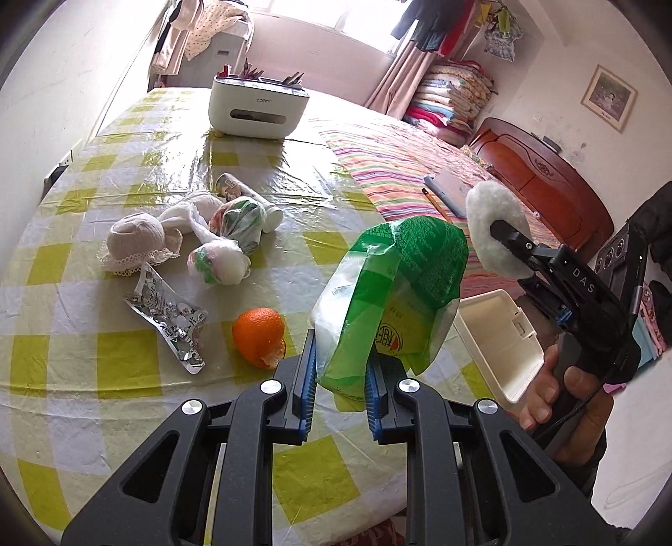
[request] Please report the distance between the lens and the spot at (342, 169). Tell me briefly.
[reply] The spot at (342, 169) sits 0.513 meters from the camera.
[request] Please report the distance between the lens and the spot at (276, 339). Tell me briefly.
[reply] The spot at (276, 339) sits 0.176 meters from the camera.
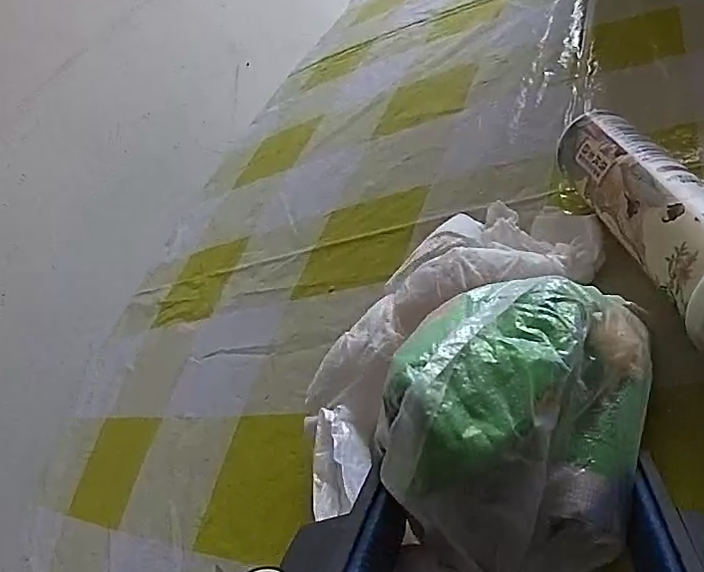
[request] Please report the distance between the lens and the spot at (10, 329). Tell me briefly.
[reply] The spot at (10, 329) sits 0.503 meters from the camera.
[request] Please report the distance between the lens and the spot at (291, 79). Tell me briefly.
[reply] The spot at (291, 79) sits 0.502 meters from the camera.
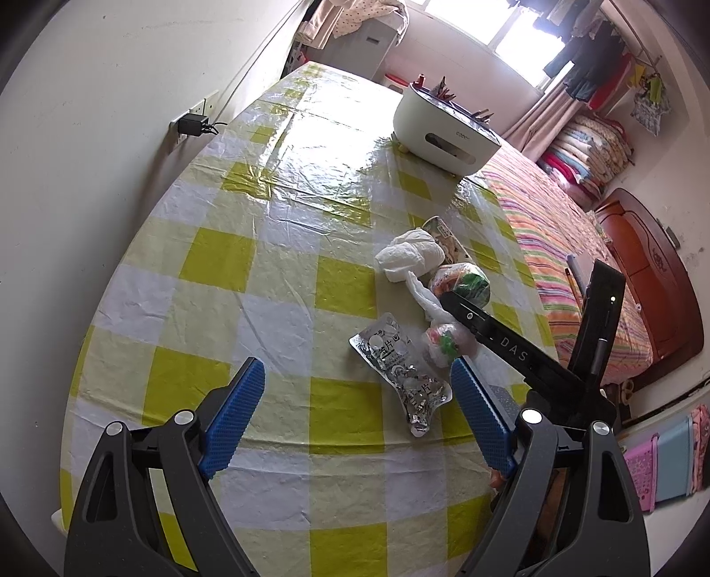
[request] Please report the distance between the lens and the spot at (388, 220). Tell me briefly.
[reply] The spot at (388, 220) sits 0.324 meters from the camera.
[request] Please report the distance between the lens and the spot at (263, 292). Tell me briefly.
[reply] The spot at (263, 292) sits 0.208 meters from the camera.
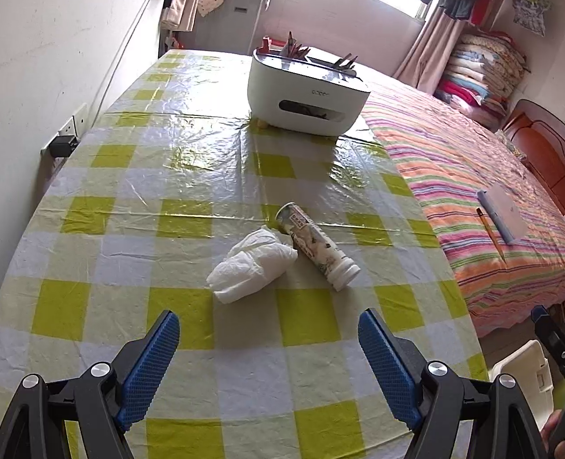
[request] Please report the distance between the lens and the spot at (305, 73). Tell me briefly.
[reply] The spot at (305, 73) sits 0.371 meters from the camera.
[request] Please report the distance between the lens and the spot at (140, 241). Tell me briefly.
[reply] The spot at (140, 241) sits 0.241 meters from the camera.
